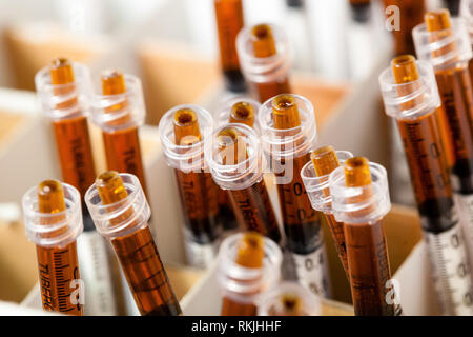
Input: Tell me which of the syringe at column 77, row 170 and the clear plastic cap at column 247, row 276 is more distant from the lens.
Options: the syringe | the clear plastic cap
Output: the syringe
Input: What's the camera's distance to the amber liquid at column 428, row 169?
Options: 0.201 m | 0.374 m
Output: 0.201 m
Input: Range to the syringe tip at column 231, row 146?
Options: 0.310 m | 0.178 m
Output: 0.178 m
